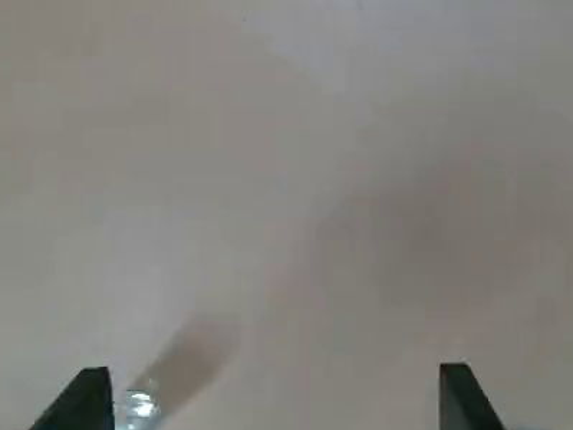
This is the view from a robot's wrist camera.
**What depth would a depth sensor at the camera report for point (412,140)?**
About 0.545m

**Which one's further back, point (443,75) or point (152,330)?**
Point (152,330)

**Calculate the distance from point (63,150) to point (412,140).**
About 0.377m

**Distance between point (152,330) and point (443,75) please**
About 0.431m

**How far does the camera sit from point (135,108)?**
About 0.588m

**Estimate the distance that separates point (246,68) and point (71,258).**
About 0.304m

